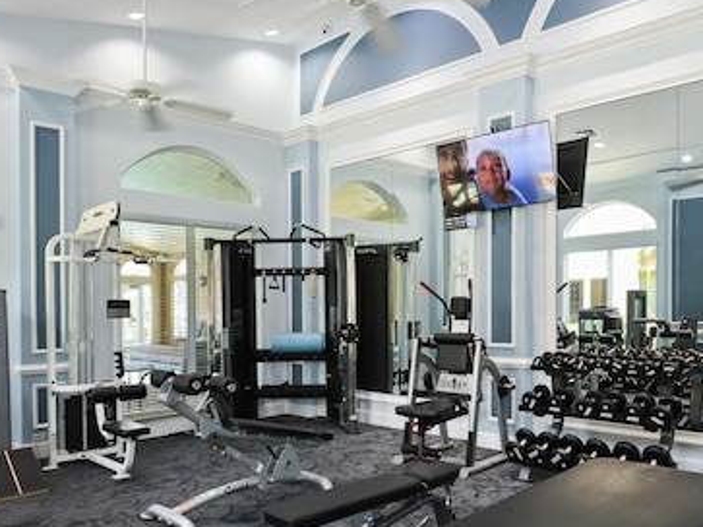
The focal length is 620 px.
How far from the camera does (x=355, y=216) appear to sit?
284 inches

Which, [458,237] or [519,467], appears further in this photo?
[458,237]

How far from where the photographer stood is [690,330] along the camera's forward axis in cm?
487

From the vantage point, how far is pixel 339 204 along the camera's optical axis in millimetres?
7143

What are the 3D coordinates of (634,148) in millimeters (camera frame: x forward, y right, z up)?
(5250, 2391, 963)

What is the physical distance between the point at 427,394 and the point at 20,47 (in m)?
4.58

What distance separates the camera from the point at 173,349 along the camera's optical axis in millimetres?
6467

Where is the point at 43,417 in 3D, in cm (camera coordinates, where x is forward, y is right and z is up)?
(529, -258, -131)

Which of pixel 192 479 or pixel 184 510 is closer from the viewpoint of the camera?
pixel 184 510

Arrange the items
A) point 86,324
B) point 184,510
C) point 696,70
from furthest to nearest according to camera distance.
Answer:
point 86,324 → point 696,70 → point 184,510

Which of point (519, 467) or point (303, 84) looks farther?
point (303, 84)

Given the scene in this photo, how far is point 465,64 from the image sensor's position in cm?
575

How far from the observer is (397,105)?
20.3 ft

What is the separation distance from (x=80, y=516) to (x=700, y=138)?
5187 millimetres

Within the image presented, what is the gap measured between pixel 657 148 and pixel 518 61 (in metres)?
1.37

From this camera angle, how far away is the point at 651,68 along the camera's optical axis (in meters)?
4.56

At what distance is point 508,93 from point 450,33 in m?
1.03

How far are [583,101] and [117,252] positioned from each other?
3829mm

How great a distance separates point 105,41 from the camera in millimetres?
6057

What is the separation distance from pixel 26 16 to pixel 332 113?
116 inches

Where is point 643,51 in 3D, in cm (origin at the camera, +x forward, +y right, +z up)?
(461, 215, 154)

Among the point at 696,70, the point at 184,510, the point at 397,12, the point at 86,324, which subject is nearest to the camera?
the point at 184,510

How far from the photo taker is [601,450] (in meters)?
3.99
